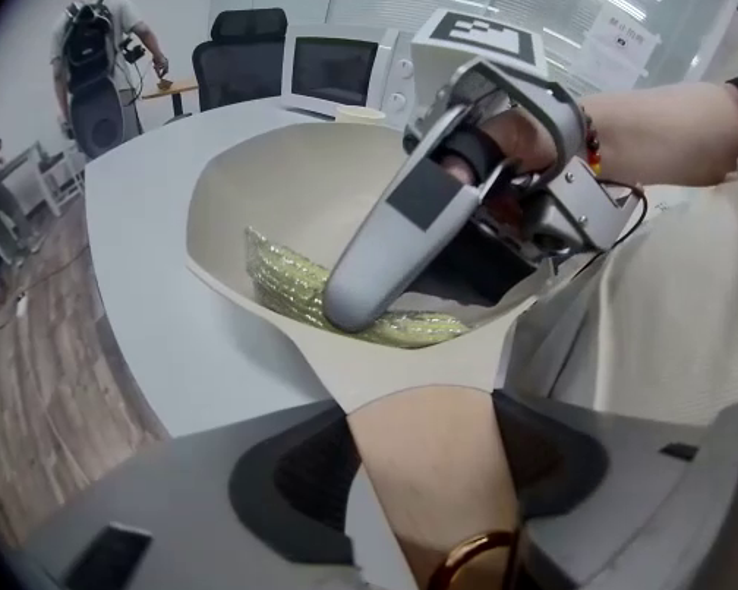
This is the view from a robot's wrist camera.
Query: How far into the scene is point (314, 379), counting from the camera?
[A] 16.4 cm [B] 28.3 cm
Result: A
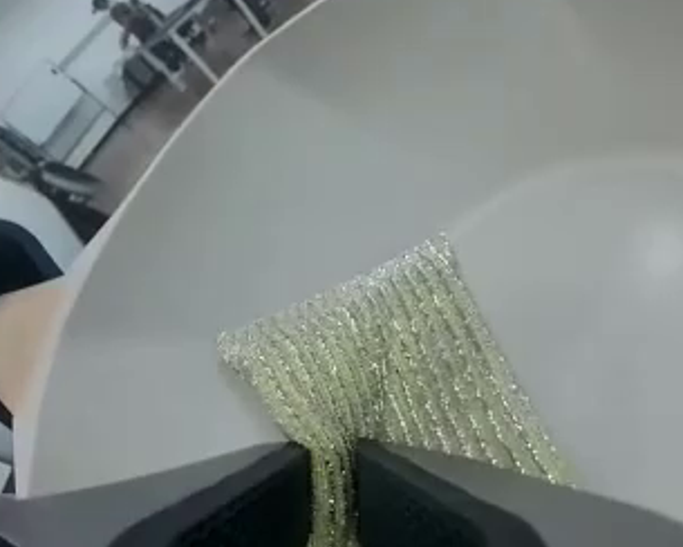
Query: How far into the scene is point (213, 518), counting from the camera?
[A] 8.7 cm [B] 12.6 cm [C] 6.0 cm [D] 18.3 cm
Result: C
